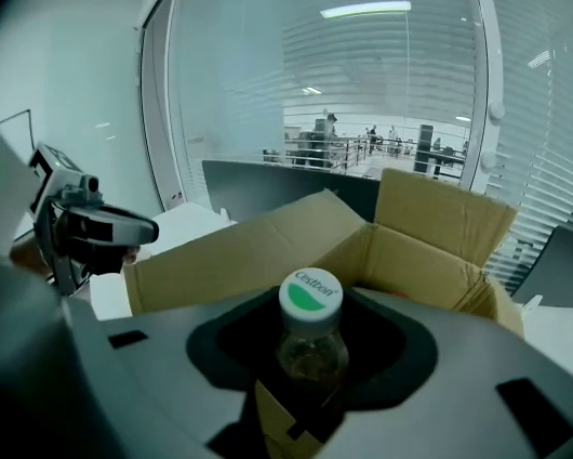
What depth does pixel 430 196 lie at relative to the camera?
14.6 cm

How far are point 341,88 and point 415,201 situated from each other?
1.046 feet

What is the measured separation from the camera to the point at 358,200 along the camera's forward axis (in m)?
0.332

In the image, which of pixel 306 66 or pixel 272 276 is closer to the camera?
pixel 272 276

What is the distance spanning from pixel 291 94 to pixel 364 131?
0.231 meters

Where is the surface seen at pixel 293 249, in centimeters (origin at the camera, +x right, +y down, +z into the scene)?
(0.8, 2.3, 18.6)

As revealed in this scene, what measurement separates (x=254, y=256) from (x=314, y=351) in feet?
0.345

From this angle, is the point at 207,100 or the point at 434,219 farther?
the point at 207,100

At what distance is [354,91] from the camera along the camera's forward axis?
0.267m

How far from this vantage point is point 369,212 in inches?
12.96

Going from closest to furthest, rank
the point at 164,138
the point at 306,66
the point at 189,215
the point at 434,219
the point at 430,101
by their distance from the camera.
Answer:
the point at 434,219 → the point at 430,101 → the point at 306,66 → the point at 189,215 → the point at 164,138

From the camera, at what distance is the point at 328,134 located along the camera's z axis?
36.1 cm

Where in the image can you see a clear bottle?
(310, 352)

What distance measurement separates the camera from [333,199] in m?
0.260

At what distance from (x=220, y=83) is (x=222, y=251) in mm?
668

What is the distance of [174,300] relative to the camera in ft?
0.418

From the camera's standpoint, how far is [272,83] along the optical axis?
368 mm

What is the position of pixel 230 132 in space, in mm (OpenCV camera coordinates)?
(-224, -363, 553)
